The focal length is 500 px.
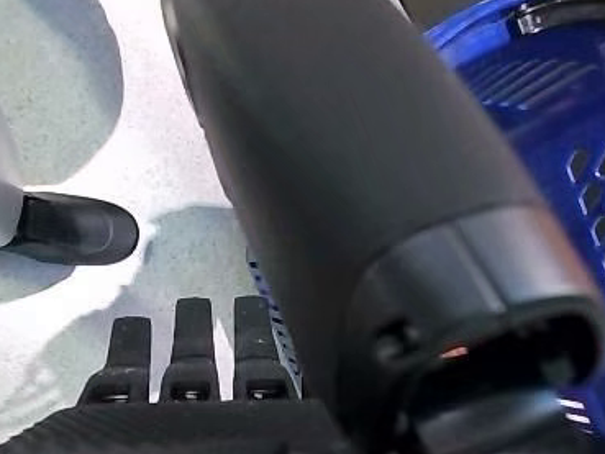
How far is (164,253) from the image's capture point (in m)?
0.496

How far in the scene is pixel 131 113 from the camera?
0.497m

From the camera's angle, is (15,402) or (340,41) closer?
(340,41)

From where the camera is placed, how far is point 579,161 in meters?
0.406

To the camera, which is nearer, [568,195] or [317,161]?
[317,161]

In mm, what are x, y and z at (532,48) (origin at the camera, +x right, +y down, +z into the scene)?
(123, -96, 297)

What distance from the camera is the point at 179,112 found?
0.514 m

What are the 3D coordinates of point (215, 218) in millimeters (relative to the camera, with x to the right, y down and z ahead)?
(-92, -9, 518)

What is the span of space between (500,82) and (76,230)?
0.349 metres

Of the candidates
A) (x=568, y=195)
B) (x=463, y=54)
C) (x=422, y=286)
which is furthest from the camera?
(x=568, y=195)

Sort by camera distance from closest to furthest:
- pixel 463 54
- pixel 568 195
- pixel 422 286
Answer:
pixel 422 286 → pixel 463 54 → pixel 568 195

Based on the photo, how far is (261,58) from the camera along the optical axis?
0.068 meters

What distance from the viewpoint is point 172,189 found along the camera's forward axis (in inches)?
19.87

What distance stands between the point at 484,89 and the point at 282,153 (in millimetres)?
309

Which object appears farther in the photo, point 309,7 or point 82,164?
point 82,164

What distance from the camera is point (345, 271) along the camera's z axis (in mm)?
57

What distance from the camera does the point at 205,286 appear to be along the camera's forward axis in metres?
0.509

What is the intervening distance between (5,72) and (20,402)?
1.041 feet

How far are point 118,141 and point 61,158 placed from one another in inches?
2.28

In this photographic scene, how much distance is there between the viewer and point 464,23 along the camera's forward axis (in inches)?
10.12

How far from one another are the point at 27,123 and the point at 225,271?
0.797ft

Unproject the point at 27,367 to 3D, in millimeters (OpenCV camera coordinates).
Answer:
(-264, 135, 443)

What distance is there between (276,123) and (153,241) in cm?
45.5
